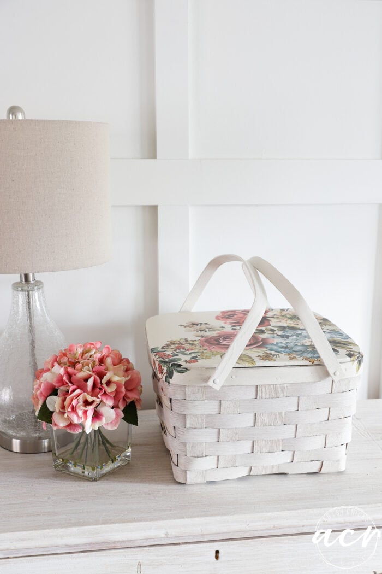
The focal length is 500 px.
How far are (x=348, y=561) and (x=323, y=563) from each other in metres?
0.04

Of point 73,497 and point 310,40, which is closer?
point 73,497

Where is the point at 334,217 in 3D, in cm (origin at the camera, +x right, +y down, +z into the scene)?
(32, -15, 112)

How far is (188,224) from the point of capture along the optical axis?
1.05 meters

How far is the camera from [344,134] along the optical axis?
1.08 metres

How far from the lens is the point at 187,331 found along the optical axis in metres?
0.88

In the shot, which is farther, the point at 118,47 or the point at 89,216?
the point at 118,47

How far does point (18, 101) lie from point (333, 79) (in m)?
0.65

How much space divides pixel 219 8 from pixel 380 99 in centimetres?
39

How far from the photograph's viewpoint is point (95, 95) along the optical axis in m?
1.00

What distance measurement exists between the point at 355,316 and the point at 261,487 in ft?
1.78

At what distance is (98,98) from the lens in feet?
3.29

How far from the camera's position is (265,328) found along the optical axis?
2.89 ft

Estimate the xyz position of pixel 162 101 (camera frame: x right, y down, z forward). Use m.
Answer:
(-0.06, -0.37, 1.01)

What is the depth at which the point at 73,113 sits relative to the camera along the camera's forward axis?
1001 mm

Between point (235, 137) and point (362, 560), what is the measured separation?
0.80 metres

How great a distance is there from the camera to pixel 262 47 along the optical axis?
40.4 inches

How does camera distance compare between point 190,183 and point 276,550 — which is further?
point 190,183

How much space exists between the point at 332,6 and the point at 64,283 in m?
0.80

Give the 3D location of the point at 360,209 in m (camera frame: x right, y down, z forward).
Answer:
(0.38, -0.17, 1.13)

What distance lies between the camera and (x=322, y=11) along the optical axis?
1.03m
